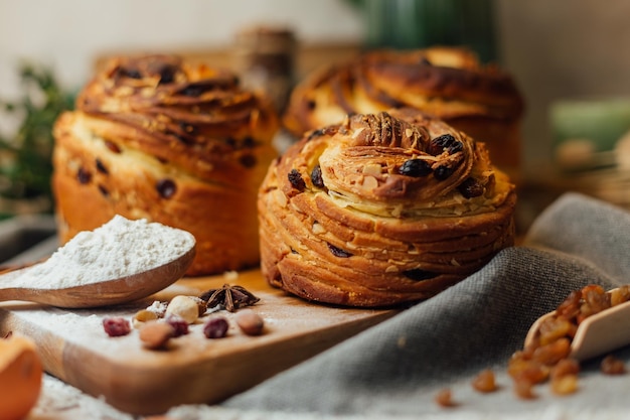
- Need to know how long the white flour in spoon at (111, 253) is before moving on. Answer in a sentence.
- The real-world length of the white flour in spoon at (111, 253) comes to approximately 0.072 m.
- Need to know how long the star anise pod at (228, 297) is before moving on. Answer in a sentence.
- The real-world length of the star anise pod at (228, 297) comes to approximately 0.026 m.
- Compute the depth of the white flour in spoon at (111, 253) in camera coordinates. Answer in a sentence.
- In camera coordinates, the white flour in spoon at (111, 253) has a depth of 0.507 m.
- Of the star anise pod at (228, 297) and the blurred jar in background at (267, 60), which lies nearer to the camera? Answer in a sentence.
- Weighing the star anise pod at (228, 297) against the blurred jar in background at (267, 60) for camera distance, the nearer is the star anise pod.
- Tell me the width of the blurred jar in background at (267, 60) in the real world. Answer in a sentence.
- The real width of the blurred jar in background at (267, 60) is roughly 0.042 m.
